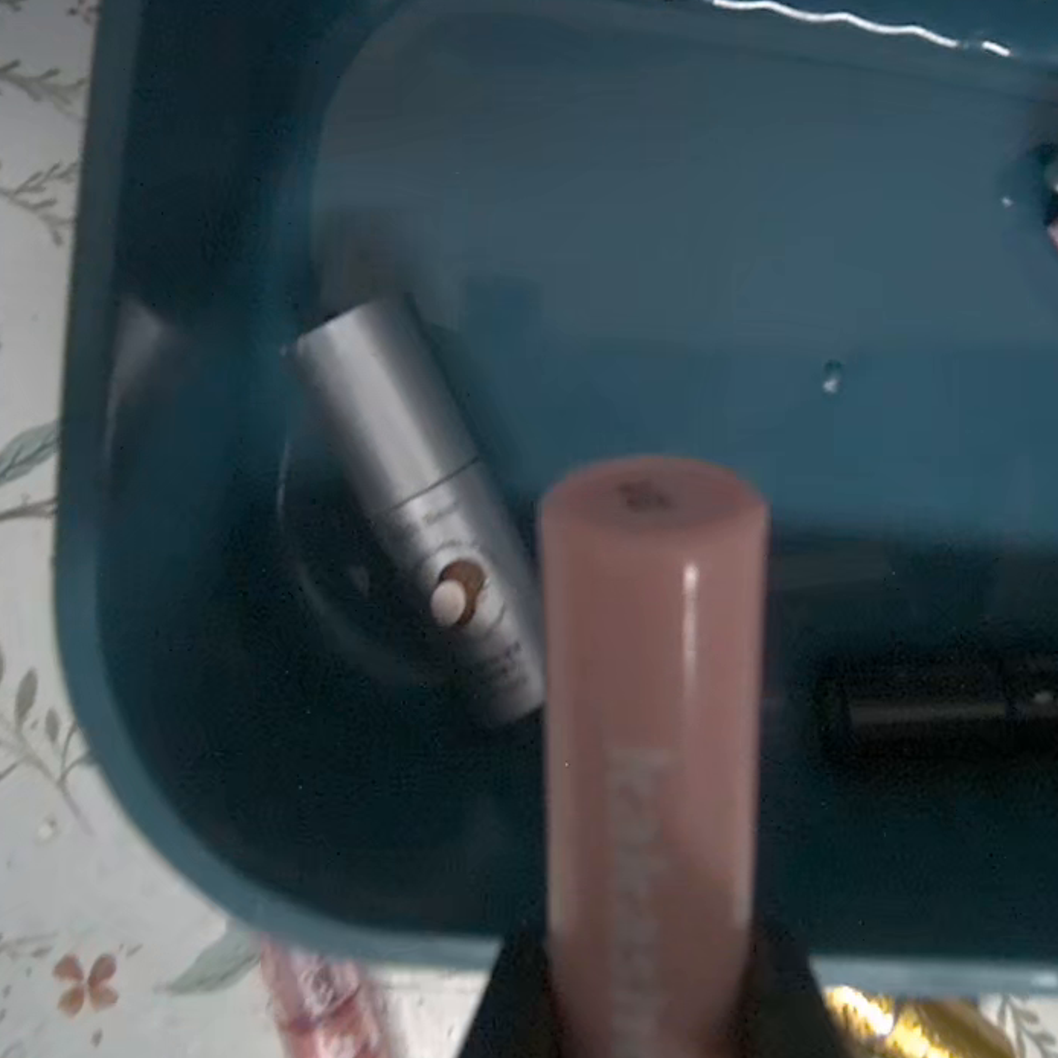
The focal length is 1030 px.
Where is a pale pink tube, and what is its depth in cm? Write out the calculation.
Pixel: (654, 531)
Endpoints: (549, 866), (752, 866)
Span in pixels = 752 - 549 = 203 px
Physical span ≈ 1.6 cm
Depth = focal length * physical span / span in pixels = 1030 * 1.6 / 203 = 8.1 cm
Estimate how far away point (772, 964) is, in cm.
8.7
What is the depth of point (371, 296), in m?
0.19
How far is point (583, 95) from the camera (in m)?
0.20
